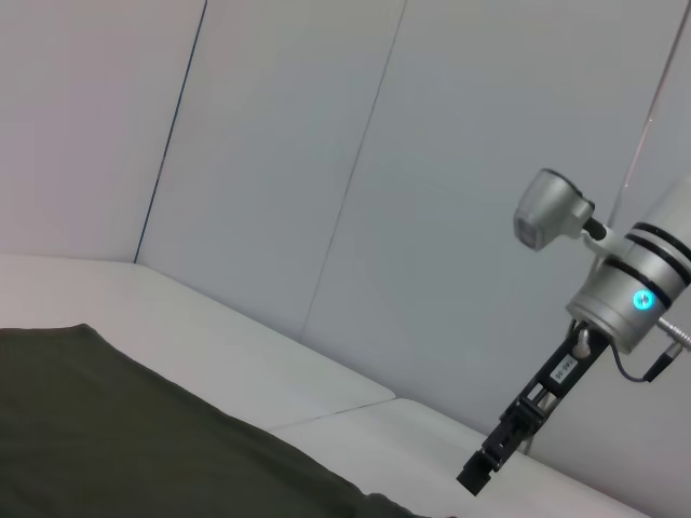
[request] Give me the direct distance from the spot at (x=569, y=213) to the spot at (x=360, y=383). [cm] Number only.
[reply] 47.9
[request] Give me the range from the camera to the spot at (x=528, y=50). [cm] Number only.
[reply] 86.6
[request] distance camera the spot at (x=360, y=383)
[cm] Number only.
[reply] 92.9
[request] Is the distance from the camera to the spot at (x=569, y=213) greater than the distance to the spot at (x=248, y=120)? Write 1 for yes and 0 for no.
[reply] 0
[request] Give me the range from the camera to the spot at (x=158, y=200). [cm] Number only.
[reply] 119.4
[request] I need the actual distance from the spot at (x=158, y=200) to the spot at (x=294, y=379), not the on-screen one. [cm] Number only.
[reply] 50.7
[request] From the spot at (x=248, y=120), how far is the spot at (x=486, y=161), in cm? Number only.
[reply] 41.9
